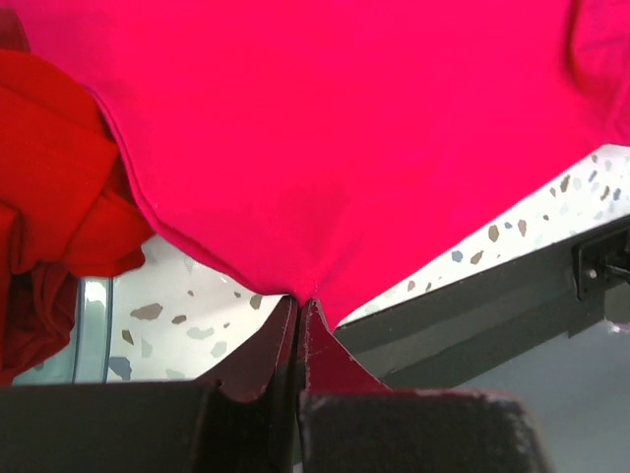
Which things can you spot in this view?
Pink cloth, red cloth, gripper, speckled surface, dark bar, clear greyish container edge
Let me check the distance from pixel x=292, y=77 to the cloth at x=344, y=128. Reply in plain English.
A string stretched from pixel x=292, y=77 to the cloth at x=344, y=128 would measure 2 inches.
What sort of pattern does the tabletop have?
White with scattered grey, brown and greenish flecks
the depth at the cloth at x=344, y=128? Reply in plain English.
The distance between the lens and the cloth at x=344, y=128 is 11 inches.
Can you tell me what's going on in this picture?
A gripper is pinching the edge of a bright pink cloth over a speckled white surface, with a crumpled red cloth off to the left.
